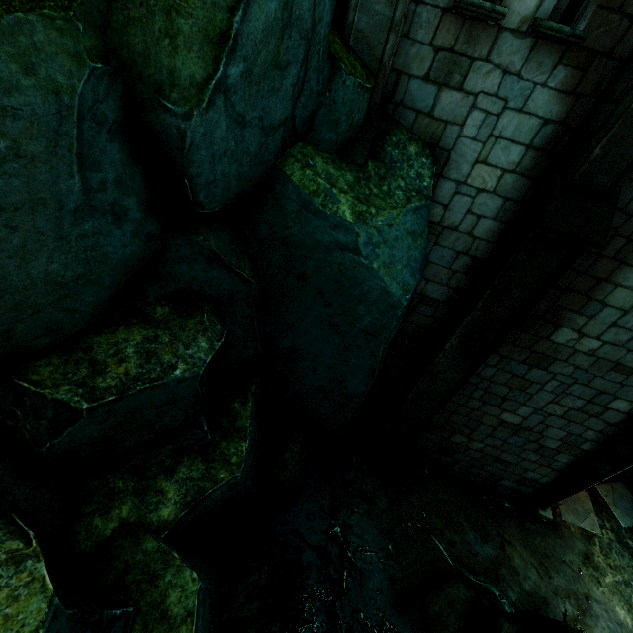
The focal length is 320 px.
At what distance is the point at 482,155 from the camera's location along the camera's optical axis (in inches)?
174

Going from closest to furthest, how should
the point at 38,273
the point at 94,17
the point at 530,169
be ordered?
the point at 94,17 → the point at 38,273 → the point at 530,169

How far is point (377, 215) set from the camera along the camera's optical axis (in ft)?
12.4

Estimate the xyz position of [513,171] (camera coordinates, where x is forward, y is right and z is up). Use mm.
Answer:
(4449, 2774, 2037)

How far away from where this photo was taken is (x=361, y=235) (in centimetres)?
368

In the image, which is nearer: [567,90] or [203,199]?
[203,199]

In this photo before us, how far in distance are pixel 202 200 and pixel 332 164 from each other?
6.07ft

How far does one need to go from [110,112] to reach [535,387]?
25.6 ft

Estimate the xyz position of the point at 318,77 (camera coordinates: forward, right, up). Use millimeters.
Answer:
(3205, 25, 2419)

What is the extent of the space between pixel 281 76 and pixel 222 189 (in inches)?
42.1

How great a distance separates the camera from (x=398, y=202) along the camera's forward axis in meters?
4.02

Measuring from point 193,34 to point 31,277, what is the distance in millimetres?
1866

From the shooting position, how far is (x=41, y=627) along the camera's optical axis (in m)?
1.62

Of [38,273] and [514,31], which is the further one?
[514,31]

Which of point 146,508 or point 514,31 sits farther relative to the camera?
point 514,31

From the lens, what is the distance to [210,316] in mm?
3230

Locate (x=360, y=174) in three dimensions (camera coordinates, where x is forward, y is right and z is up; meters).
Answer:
(4.00, 0.56, 1.79)

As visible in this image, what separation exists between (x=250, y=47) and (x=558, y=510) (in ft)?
39.5

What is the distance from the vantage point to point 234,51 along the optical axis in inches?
83.1

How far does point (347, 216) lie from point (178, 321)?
213 cm

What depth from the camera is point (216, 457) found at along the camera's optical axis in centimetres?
333

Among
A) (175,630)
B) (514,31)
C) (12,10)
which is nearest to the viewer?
(12,10)

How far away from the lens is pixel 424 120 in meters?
4.36
